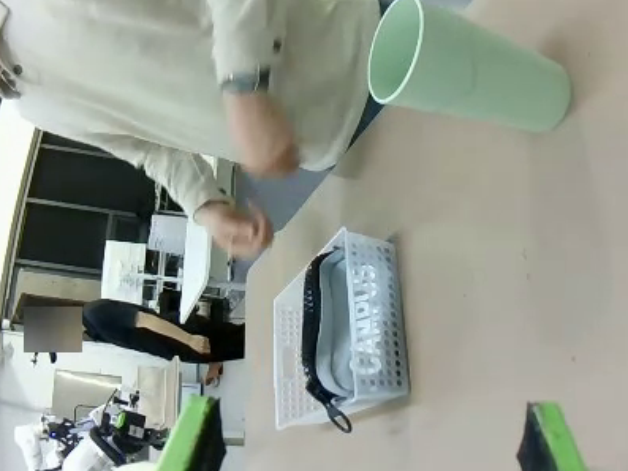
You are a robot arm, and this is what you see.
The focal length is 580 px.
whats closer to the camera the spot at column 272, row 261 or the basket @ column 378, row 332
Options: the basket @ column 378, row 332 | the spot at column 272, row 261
the basket @ column 378, row 332
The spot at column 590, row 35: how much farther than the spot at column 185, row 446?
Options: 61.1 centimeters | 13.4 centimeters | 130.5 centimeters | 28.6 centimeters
28.6 centimeters
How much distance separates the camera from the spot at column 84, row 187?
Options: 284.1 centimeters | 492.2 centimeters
492.2 centimeters
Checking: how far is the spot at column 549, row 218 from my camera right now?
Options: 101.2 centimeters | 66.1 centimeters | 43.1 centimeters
43.1 centimeters
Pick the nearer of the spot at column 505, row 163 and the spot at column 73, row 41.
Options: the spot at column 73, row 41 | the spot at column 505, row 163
the spot at column 505, row 163
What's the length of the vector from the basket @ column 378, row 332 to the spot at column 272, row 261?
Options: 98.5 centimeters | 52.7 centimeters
52.7 centimeters
